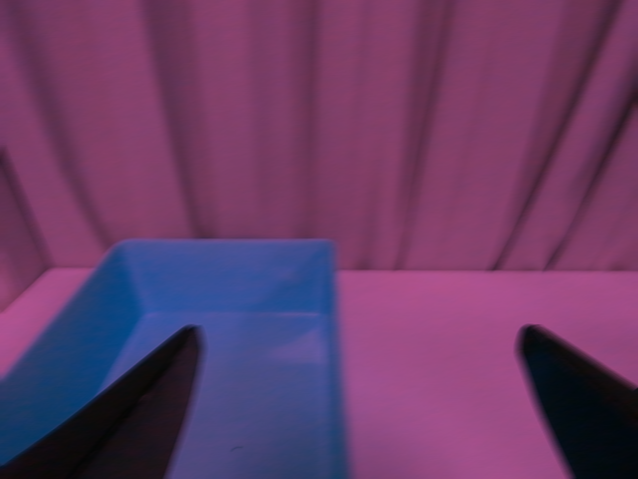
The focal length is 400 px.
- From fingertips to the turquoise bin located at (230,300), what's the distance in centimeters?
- approx 40.1 cm
